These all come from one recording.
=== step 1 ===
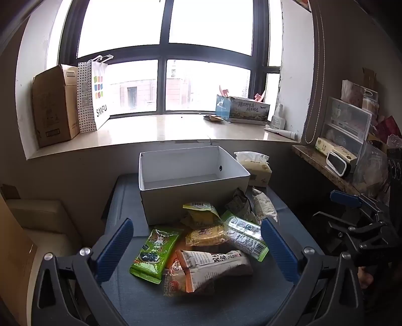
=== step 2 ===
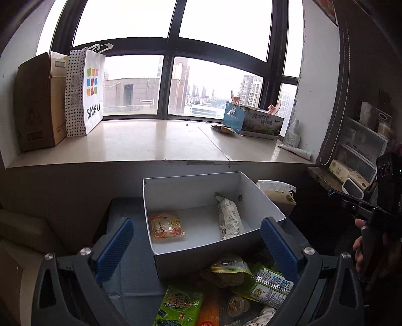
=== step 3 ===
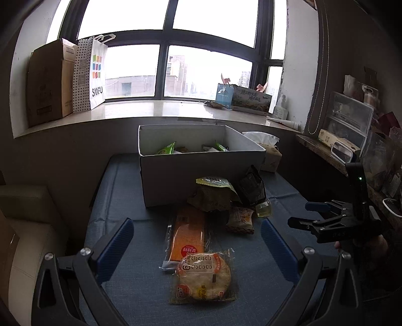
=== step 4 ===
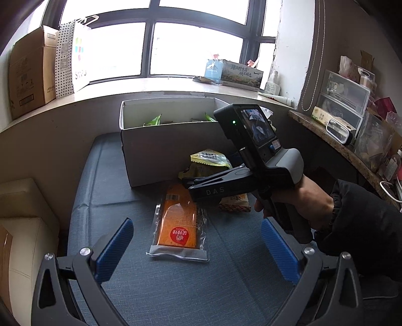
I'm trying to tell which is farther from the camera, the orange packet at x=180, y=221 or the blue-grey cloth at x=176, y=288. The orange packet.
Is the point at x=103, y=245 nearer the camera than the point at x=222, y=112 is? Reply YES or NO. YES.
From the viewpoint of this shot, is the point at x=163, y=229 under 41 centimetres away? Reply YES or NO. YES.
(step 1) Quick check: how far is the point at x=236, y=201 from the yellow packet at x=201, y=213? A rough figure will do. About 11 centimetres.
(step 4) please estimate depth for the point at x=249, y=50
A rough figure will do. About 84 centimetres.
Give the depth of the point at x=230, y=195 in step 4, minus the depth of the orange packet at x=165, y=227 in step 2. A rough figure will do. -18 centimetres.
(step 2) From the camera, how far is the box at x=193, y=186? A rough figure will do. About 42 centimetres.
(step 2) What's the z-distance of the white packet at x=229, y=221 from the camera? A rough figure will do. About 38 centimetres.
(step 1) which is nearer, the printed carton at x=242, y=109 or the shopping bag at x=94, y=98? The shopping bag.
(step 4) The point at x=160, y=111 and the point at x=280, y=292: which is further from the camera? The point at x=160, y=111.
